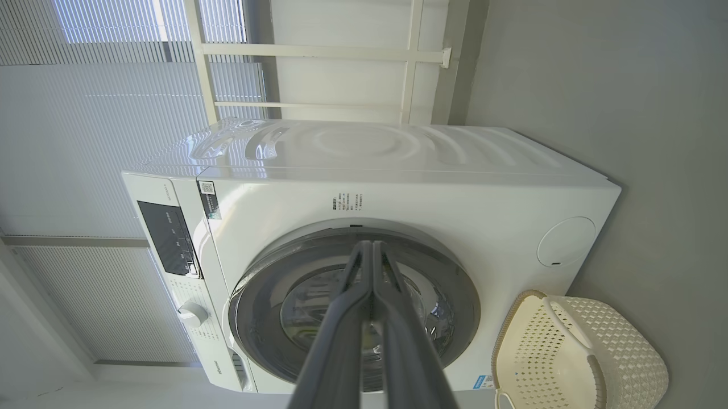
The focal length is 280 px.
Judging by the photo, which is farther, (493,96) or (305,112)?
(305,112)

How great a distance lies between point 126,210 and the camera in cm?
124.3

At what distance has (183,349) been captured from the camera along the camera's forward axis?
1675mm

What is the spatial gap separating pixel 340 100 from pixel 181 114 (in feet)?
2.026

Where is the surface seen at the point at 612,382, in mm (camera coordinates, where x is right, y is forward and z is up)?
(320, 341, -232)

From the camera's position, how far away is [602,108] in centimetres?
50.8

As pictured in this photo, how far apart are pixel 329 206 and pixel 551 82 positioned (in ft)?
2.015

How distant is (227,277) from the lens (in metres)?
0.496

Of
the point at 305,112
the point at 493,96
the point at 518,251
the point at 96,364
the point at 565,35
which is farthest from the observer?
the point at 96,364

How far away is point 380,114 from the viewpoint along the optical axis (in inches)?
45.78

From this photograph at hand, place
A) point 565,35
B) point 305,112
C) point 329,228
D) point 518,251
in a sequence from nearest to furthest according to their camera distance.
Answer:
point 329,228, point 518,251, point 565,35, point 305,112

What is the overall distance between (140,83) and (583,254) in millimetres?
1439

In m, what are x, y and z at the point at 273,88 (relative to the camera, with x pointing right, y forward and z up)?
(-0.350, 1.094, 0.443)

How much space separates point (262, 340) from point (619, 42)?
2.758 ft

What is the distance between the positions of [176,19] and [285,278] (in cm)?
102.1

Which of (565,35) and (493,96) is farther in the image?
(493,96)

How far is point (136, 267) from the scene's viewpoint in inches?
54.06

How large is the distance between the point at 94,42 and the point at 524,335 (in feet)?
5.224

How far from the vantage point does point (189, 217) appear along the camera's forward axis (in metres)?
0.436

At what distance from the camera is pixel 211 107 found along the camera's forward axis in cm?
92.9

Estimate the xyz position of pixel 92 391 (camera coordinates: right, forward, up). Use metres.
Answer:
(-1.618, 1.575, -1.136)

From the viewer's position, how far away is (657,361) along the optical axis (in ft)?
1.187

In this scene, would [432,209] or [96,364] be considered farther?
[96,364]
